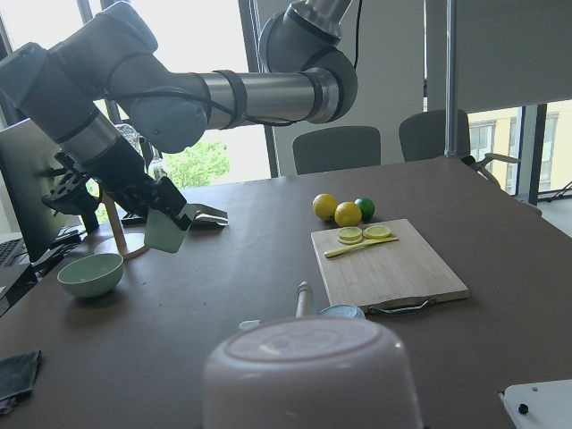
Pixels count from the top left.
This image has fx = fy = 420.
sensor-to-point at (x=268, y=196) distance: 136.8 cm
real distance the point at (x=475, y=344) to the point at (x=179, y=332): 48.0 cm
measured distance the point at (x=268, y=196) to the point at (x=108, y=172): 83.8 cm
distance from camera to the point at (x=475, y=344): 60.7 cm
proximity winner the point at (x=41, y=351) vs the point at (x=186, y=115): The point at (x=186, y=115)
the point at (x=19, y=397) distance from lens: 62.2 cm
sensor-to-point at (x=108, y=172) distance: 54.9 cm
